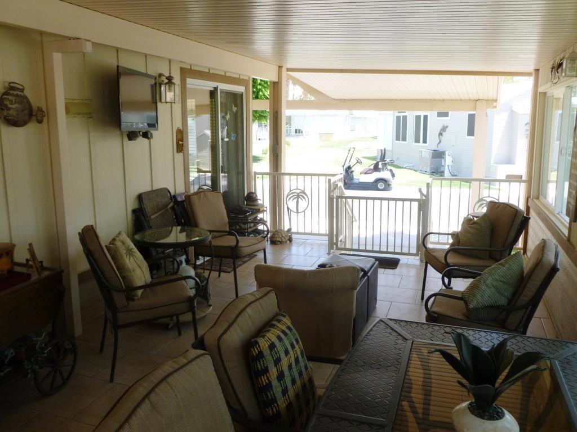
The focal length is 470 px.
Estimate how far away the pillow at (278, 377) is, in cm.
190.9
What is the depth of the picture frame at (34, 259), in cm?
281.4
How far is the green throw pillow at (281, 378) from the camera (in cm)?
190.9
